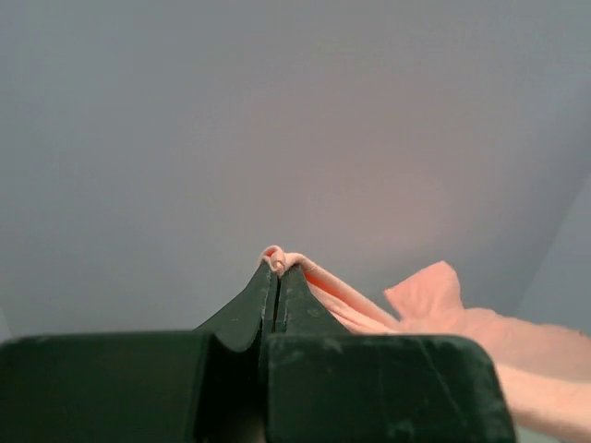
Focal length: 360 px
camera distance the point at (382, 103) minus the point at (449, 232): -19.1 centimetres
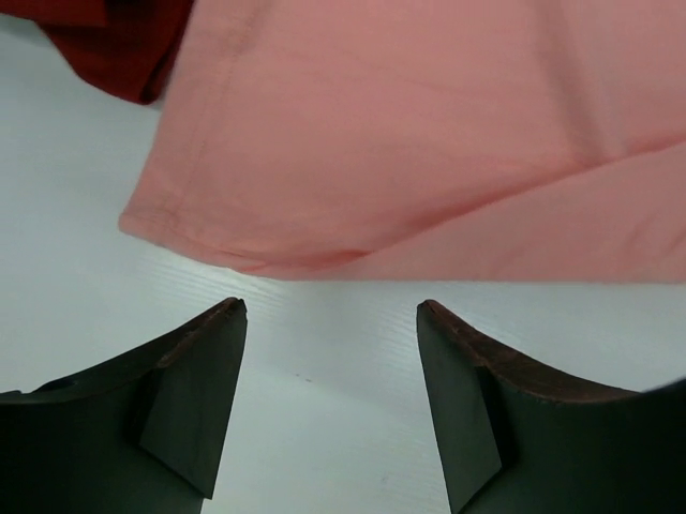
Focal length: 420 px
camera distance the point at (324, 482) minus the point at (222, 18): 6.0 centimetres
